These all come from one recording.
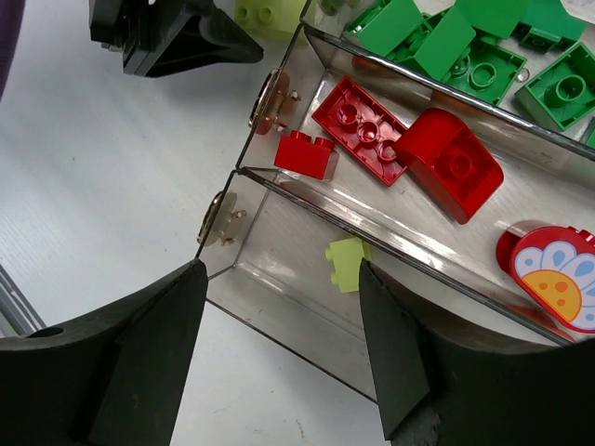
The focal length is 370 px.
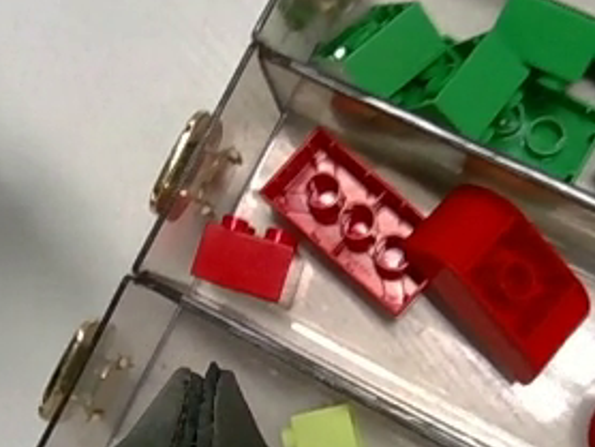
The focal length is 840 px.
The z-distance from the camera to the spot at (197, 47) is 33 cm.
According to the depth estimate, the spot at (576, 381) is 29 cm from the camera.
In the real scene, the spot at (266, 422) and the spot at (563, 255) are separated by 12 cm, point to point.
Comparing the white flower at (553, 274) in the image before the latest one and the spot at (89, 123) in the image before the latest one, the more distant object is the spot at (89, 123) in the image before the latest one.
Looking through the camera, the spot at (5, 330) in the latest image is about 32 cm away.
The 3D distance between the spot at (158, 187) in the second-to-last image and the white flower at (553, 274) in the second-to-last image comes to 27 cm.
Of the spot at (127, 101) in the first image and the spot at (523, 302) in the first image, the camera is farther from the spot at (127, 101) in the first image.
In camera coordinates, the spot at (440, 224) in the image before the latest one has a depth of 23 cm.
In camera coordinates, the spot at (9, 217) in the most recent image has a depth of 33 cm.
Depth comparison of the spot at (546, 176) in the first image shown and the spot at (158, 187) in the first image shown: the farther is the spot at (158, 187) in the first image shown.
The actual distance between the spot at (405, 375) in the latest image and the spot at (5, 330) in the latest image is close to 16 cm.
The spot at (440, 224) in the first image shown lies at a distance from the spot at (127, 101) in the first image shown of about 25 cm.
